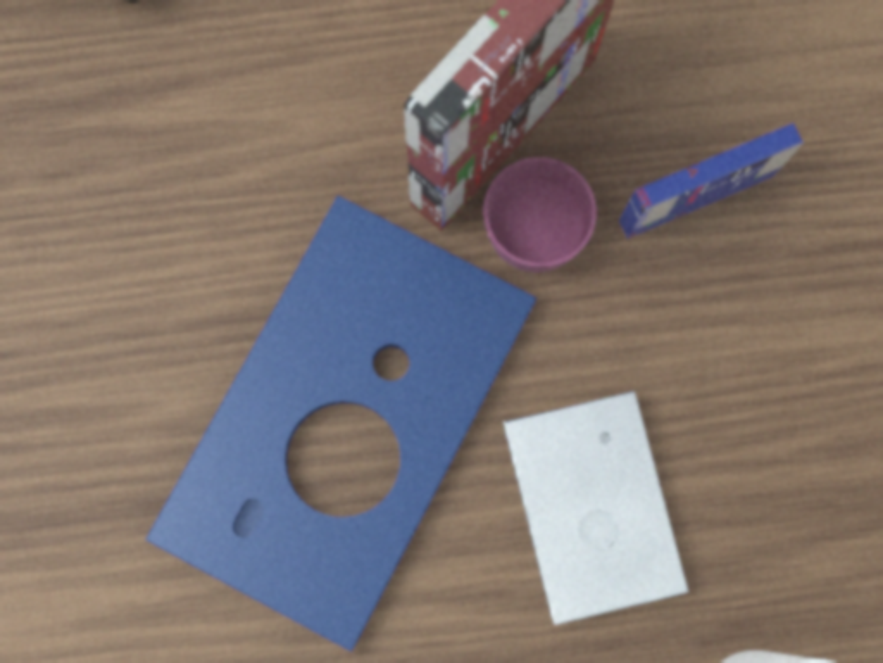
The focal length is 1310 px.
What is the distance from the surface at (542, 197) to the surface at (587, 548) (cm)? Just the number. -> 12
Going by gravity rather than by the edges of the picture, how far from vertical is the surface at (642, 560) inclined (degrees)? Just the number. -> 90
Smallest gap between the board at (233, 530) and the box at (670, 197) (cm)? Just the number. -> 4
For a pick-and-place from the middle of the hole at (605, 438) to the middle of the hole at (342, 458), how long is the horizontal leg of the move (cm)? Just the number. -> 8
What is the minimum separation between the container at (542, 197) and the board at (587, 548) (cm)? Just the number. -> 5
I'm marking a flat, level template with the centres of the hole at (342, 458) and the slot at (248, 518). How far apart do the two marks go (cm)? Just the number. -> 4
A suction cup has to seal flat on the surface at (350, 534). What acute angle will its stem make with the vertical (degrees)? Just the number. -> 0
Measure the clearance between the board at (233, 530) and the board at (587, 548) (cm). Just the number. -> 1
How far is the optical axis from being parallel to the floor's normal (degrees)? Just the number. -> 10
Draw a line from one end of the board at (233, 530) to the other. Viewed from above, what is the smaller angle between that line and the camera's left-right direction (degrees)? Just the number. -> 62
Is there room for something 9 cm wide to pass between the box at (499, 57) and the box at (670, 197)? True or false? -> false
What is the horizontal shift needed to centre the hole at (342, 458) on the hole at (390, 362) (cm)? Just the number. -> 3
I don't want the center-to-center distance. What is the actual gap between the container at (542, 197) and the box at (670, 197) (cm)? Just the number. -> 1
